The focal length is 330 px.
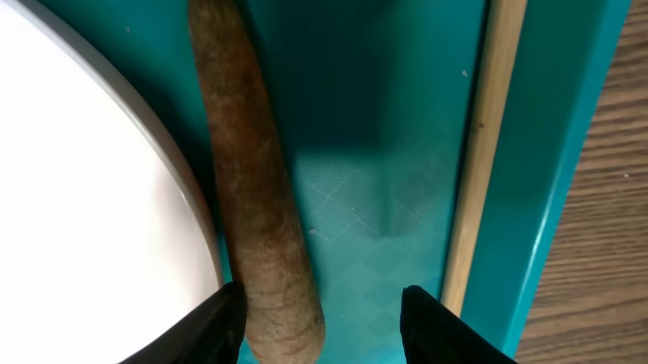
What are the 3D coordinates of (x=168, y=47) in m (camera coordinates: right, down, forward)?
(-0.041, -0.035, 0.084)

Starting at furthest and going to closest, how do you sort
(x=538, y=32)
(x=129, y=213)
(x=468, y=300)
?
1. (x=468, y=300)
2. (x=129, y=213)
3. (x=538, y=32)

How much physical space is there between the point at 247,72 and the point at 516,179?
3.05 inches

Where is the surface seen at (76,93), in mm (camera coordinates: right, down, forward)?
(-63, -23, 82)

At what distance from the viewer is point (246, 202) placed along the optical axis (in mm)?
86

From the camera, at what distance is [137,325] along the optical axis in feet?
0.393

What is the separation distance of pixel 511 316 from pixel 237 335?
0.287 ft

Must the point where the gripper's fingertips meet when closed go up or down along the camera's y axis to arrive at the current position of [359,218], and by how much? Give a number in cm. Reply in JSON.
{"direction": "up", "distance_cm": 2.2}

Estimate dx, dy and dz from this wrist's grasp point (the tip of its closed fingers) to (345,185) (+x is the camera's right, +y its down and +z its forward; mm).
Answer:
(7, -33, 6)

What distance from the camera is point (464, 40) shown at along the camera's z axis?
0.083 m

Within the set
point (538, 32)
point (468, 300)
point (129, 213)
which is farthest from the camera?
point (468, 300)

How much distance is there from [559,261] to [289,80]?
0.375 ft

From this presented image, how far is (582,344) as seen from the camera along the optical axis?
0.139m

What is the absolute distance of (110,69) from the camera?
83mm

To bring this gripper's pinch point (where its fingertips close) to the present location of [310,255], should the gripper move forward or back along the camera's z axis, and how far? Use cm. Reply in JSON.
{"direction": "forward", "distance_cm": 1.8}

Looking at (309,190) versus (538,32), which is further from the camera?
(309,190)

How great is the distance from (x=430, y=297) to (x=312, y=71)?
0.214 ft

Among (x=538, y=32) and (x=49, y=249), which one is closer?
(x=538, y=32)

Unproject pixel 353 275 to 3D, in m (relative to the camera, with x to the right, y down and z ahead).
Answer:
(0.010, 0.033, 0.118)

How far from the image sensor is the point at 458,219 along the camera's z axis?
0.343ft

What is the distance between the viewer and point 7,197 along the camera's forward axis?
0.324 feet

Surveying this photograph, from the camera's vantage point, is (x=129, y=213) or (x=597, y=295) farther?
(x=597, y=295)

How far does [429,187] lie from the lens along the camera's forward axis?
101 millimetres

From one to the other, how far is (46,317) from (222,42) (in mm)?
123

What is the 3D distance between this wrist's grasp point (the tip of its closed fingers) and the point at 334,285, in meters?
0.025

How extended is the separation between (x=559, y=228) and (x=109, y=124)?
14.3 centimetres

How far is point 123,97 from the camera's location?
81 millimetres
